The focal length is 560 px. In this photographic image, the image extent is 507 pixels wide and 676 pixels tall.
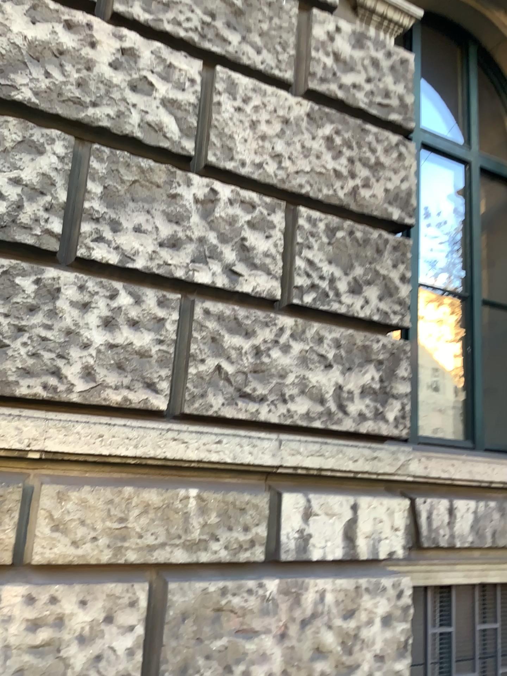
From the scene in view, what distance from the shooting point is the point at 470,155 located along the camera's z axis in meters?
3.95

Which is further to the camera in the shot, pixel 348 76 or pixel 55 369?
pixel 348 76

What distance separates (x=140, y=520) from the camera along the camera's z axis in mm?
1905

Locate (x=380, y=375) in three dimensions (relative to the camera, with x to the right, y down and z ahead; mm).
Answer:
(571, 198, 2506)

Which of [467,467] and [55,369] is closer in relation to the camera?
[55,369]

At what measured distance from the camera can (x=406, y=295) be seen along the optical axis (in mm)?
2701

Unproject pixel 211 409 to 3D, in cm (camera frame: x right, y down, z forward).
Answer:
(-16, 30, 212)

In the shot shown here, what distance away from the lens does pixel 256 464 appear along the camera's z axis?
214 cm

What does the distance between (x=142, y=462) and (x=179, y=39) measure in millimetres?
1699

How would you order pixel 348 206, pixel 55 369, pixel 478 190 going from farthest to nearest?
pixel 478 190
pixel 348 206
pixel 55 369

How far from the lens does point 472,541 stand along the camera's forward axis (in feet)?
9.80

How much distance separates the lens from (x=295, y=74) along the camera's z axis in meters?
2.60

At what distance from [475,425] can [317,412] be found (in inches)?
66.0

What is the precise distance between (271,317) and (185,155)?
0.74 meters

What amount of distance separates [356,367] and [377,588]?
0.91 meters

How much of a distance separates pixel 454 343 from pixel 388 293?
1284 mm

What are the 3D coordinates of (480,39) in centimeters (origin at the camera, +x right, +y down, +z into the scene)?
(166, -212, 409)

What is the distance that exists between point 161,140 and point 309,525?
5.32 ft

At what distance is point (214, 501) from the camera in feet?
6.72

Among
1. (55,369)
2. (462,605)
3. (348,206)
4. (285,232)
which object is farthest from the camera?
(462,605)

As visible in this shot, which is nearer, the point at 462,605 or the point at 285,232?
the point at 285,232

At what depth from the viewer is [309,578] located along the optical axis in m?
2.17

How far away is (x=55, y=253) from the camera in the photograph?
1956 mm
